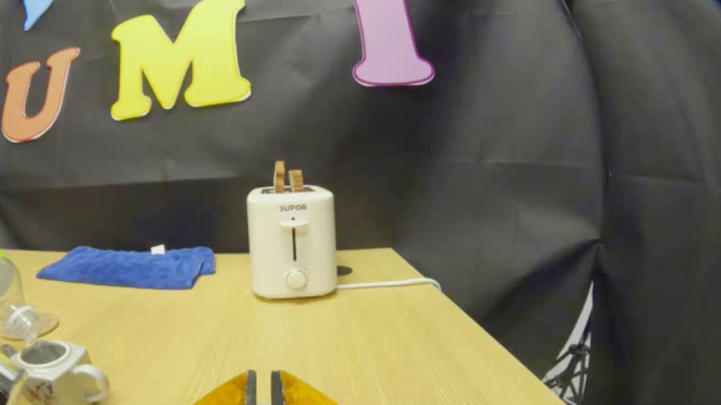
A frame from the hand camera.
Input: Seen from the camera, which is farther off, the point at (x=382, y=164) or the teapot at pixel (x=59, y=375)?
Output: point at (x=382, y=164)
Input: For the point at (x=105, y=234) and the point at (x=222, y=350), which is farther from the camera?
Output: point at (x=105, y=234)
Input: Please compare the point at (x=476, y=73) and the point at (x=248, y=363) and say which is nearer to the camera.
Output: point at (x=248, y=363)
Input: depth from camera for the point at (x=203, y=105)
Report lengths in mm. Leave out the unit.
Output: 718
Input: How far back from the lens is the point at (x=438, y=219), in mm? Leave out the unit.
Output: 759
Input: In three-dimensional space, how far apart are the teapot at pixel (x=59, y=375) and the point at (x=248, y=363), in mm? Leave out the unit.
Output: 191
